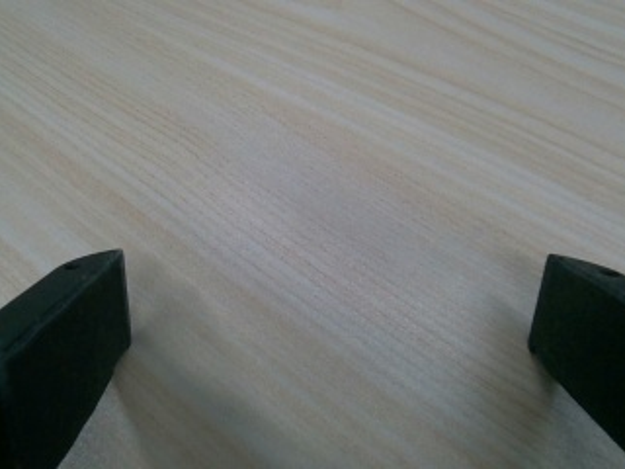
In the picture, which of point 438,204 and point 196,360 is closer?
point 196,360

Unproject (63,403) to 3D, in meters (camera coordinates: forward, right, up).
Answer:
(0.059, -0.036, -0.025)

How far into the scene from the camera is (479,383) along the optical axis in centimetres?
9.8

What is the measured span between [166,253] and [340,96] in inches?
2.85

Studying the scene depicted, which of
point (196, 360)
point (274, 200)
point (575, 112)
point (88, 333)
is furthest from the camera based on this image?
point (575, 112)

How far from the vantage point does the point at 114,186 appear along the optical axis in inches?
4.55

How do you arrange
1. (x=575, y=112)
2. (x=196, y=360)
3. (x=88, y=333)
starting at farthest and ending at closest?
(x=575, y=112) > (x=196, y=360) > (x=88, y=333)

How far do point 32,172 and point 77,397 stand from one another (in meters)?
0.08

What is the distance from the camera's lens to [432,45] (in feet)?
0.48

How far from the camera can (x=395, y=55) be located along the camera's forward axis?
0.14 meters

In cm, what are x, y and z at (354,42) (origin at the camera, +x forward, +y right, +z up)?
(14.7, 1.4, 6.6)

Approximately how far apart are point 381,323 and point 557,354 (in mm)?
36

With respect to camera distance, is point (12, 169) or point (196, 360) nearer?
point (196, 360)

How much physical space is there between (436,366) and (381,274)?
2.5 centimetres

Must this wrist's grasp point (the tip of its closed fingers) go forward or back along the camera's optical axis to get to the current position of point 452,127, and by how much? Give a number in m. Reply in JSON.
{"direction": "forward", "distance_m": 0.019}

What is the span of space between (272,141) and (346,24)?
5.8 cm

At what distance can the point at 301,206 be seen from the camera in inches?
4.57

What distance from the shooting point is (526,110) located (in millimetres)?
136

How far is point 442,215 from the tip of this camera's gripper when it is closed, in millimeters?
35

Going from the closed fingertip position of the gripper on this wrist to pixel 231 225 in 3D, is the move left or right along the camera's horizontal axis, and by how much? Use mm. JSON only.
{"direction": "left", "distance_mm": 23}

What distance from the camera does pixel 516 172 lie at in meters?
0.12

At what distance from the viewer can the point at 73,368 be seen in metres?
0.06

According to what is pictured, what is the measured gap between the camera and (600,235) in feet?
0.38

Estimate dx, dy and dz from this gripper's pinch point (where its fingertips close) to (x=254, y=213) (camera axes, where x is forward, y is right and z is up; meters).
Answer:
(0.001, -0.017, 0.012)

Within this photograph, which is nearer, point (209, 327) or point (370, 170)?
point (209, 327)

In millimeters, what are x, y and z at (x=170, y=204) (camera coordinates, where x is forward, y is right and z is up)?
(114, -39, 8)
